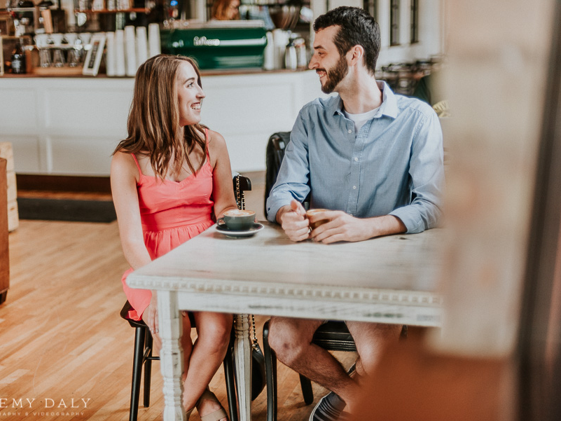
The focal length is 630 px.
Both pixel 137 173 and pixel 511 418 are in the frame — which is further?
pixel 137 173

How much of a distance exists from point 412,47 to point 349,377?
9396mm

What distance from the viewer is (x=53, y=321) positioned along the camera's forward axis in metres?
2.80

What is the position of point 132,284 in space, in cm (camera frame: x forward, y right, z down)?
(132, -31, 15)

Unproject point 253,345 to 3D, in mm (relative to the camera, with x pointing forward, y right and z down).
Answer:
(2063, -87, 440)

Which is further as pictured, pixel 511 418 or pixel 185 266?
pixel 185 266

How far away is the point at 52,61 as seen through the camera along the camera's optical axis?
5920mm

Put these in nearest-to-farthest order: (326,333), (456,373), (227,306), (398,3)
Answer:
(456,373) < (227,306) < (326,333) < (398,3)

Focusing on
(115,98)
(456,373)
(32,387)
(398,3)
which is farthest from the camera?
(398,3)

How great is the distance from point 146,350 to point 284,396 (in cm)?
52

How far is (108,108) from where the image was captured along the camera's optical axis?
5538 millimetres

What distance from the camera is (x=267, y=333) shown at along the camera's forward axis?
1817 millimetres

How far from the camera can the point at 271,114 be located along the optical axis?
5660 millimetres

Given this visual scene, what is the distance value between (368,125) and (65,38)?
5019 millimetres

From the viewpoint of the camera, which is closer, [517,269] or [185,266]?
[517,269]

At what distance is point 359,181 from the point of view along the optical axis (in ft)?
6.13

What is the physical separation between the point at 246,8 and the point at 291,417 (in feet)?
21.8

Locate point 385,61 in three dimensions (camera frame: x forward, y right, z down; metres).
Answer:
(9.15, 1.51, -2.15)

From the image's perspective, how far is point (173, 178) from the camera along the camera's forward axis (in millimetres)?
1936

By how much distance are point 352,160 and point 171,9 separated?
5742mm

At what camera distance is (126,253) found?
5.92 ft

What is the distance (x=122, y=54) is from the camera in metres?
5.43

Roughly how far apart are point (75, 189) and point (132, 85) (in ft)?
3.86
